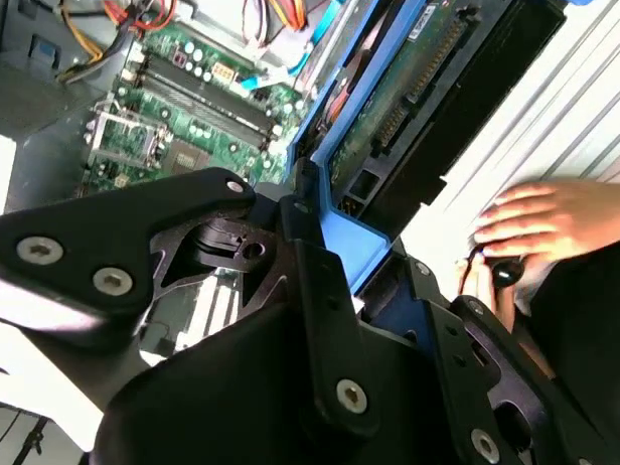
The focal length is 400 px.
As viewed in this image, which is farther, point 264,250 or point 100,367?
point 264,250

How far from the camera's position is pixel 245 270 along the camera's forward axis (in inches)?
4.45

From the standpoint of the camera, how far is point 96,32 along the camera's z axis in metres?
0.366

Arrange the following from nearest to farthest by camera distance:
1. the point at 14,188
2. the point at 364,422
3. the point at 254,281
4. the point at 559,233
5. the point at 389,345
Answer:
the point at 364,422
the point at 389,345
the point at 254,281
the point at 14,188
the point at 559,233

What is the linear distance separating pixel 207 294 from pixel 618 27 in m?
0.510

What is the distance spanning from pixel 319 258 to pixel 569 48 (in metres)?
0.438

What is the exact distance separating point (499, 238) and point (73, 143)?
1.519 feet

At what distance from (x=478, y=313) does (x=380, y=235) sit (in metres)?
0.038

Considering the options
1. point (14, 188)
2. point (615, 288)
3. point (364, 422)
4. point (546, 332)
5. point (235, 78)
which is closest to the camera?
point (364, 422)

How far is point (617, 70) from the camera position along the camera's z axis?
40.3cm

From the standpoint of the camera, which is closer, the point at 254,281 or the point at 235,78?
the point at 254,281

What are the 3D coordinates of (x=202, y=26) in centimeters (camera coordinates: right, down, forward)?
(-9.9, -19.1, 36.5)

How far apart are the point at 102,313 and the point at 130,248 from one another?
0.63 inches

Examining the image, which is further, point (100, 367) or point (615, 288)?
point (615, 288)

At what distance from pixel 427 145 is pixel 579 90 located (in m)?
0.400

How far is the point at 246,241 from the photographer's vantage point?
111mm

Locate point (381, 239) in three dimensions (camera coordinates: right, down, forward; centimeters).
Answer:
(2.3, 0.2, 12.9)

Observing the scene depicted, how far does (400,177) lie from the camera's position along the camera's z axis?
0.130 m

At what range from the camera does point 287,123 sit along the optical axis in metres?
0.403

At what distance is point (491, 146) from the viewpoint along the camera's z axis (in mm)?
444

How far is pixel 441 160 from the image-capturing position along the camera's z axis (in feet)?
0.412

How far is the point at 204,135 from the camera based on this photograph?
0.407m

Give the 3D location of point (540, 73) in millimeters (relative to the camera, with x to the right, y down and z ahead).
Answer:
(239, -164, 404)
